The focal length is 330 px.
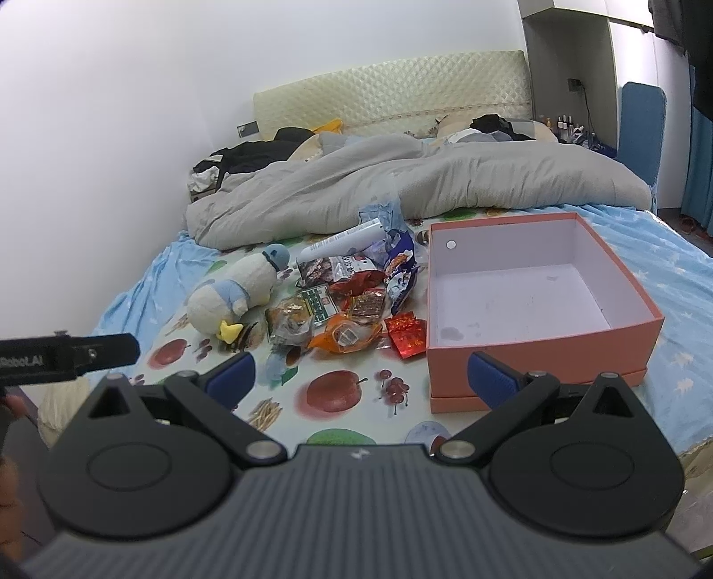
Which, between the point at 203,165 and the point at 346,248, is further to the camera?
the point at 203,165

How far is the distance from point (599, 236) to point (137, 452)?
0.607 m

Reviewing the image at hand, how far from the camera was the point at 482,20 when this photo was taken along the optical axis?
153.7cm

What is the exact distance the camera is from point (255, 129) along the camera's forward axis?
2099mm

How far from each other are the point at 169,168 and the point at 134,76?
2.221 ft

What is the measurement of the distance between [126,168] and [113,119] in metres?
0.308

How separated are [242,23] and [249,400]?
244.6 cm

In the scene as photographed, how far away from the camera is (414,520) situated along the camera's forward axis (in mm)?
39

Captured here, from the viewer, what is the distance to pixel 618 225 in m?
0.647

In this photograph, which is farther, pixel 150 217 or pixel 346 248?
pixel 150 217

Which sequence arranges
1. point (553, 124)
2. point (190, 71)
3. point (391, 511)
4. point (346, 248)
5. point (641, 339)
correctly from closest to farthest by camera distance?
point (391, 511), point (641, 339), point (346, 248), point (553, 124), point (190, 71)

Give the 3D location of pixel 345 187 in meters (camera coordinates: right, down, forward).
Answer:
(-0.050, -0.265, 0.951)

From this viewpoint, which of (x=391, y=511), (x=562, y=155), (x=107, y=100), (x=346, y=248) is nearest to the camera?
(x=391, y=511)

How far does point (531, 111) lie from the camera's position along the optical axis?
1.730 meters

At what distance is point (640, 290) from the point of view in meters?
0.325

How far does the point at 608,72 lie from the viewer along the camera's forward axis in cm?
121.0

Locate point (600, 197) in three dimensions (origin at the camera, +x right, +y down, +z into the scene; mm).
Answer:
(676, -226, 740)

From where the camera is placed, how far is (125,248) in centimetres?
141.3

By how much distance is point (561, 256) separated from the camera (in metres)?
0.593

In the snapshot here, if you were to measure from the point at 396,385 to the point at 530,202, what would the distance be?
0.664 metres

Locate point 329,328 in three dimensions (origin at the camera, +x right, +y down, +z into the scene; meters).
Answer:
(-0.058, 0.087, 0.564)

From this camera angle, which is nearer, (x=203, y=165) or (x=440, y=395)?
(x=440, y=395)

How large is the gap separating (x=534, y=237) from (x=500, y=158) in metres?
0.438
